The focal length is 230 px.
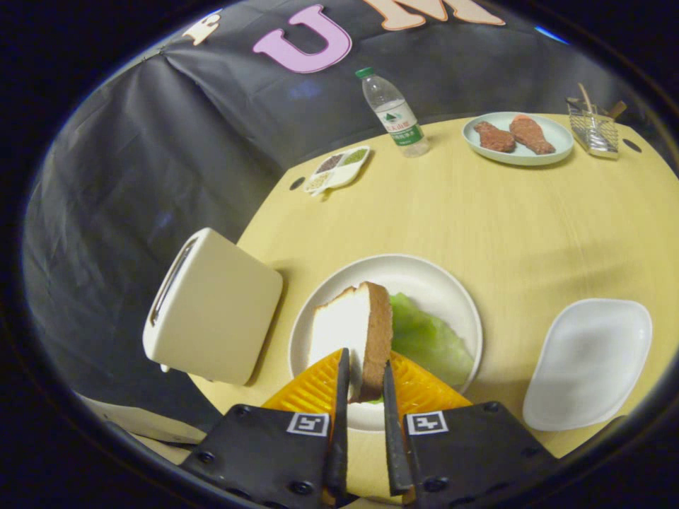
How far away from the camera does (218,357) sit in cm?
25.2

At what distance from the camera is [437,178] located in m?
0.328

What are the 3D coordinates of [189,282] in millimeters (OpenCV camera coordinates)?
(-183, 35, 236)

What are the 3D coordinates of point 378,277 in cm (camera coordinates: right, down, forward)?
(4.4, 3.0, 26.4)

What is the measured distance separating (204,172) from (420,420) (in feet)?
3.156

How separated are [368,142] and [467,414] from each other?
0.663 metres

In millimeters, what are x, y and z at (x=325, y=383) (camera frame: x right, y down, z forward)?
(-9, 73, 98)

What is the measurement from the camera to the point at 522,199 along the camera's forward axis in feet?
0.717

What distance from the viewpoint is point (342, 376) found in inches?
4.16

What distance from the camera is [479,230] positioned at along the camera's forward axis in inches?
9.18

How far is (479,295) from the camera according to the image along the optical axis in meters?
0.194

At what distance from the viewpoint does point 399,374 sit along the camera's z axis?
0.346 ft

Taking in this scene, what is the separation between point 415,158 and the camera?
1.302 feet

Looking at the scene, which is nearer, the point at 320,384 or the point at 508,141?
the point at 320,384

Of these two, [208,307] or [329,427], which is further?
[208,307]

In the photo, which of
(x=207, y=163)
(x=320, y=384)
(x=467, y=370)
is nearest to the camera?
(x=320, y=384)

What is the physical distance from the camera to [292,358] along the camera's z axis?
0.734ft

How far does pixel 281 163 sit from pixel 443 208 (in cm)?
78.0

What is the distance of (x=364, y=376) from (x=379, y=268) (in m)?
0.172

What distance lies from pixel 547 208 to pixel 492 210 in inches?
2.98

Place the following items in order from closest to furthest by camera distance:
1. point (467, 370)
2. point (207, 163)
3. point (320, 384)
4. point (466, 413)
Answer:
point (466, 413) < point (320, 384) < point (467, 370) < point (207, 163)

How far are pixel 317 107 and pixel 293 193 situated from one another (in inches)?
13.51

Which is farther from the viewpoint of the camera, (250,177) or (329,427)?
(250,177)
